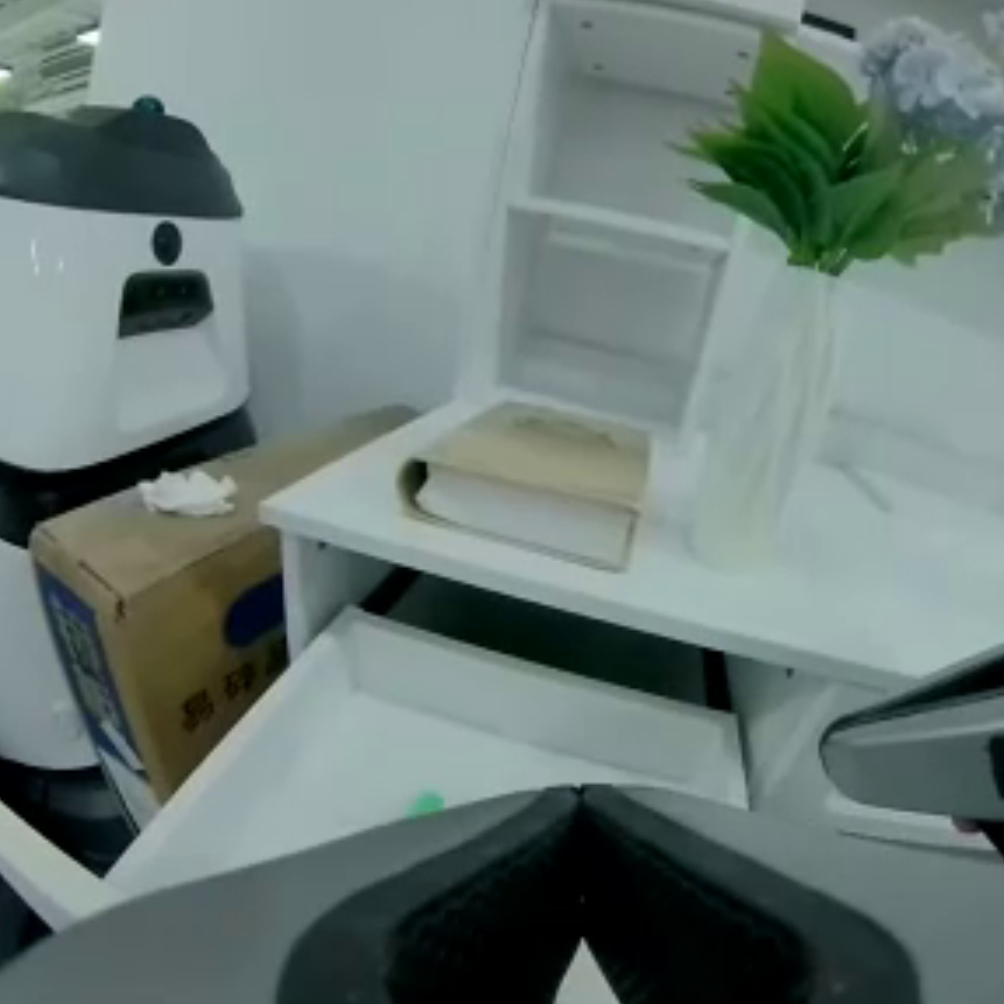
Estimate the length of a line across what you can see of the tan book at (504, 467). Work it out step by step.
Actual size ≈ 14.6 cm
Edges: (429, 447), (642, 504)
Size in pixels = √((642 − 429)² + (504 − 447)²) = 220 px
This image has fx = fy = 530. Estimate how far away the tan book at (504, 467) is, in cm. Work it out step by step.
Distance from the camera = focal length × actual size ÷ size in pixels = 530 × 14.6 ÷ 220 = 35.2 cm
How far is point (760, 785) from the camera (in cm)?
36.7
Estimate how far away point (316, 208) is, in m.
0.784
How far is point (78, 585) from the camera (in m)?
0.334
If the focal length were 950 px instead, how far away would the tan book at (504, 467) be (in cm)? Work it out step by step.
Distance from the camera = focal length × actual size ÷ size in pixels = 950 × 14.6 ÷ 220 = 63.0 cm
